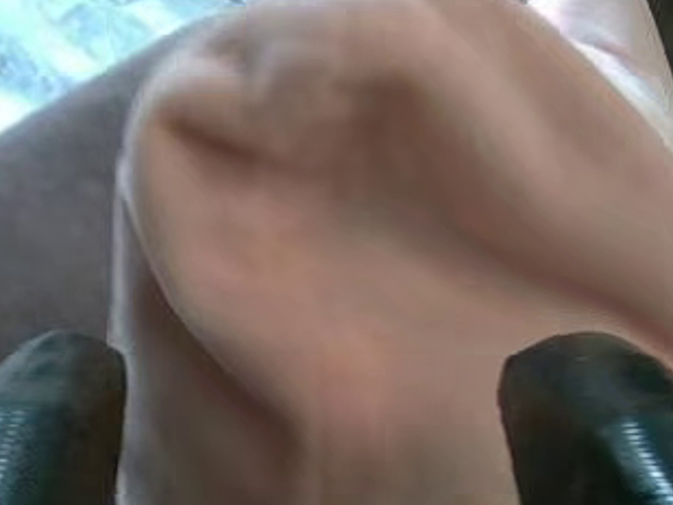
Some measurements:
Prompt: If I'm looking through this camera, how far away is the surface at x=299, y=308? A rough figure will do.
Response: 5 inches

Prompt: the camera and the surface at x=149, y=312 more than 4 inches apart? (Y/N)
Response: Y

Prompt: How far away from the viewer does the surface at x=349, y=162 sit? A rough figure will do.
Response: 5 inches

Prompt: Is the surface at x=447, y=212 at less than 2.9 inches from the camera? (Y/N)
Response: N

